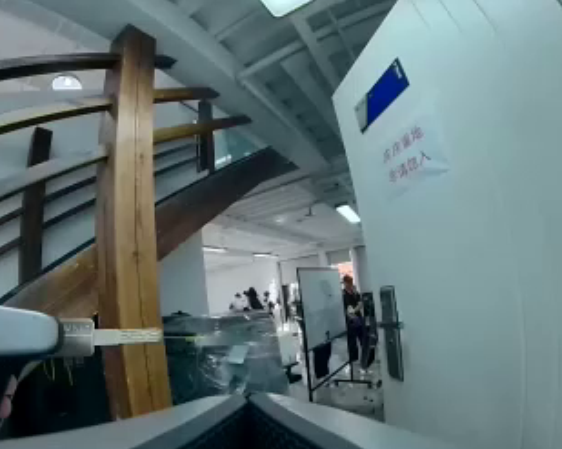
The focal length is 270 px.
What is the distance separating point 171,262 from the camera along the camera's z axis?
263.1cm

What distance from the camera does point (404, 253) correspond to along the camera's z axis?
86.8cm

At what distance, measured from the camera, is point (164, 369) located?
735 millimetres

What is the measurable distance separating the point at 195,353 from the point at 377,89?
131.0 cm

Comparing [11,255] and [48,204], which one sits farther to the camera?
[48,204]

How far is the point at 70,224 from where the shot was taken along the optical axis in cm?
178.0

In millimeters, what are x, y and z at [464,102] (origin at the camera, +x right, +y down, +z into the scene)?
(465, -318, 625)

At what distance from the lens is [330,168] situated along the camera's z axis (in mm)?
2764

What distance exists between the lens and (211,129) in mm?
1432

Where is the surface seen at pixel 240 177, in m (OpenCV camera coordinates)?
(-0.245, -0.298, 1.703)

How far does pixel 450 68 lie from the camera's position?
25.50 inches

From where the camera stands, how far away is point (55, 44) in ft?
4.937

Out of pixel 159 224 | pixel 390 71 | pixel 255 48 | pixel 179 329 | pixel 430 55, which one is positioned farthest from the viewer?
pixel 255 48

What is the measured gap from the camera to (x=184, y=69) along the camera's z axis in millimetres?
1310

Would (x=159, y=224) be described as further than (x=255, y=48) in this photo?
No

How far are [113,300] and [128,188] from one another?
36.4 centimetres

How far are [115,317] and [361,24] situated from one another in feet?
5.283

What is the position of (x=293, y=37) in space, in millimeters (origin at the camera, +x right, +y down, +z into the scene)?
(91, -1097, 1491)

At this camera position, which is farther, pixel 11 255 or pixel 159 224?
pixel 11 255

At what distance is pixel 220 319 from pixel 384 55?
4.451 feet

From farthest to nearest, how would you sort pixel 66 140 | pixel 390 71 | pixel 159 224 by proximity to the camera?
pixel 66 140, pixel 159 224, pixel 390 71

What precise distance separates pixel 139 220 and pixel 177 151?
2537 millimetres

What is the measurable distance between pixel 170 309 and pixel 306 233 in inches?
127.54
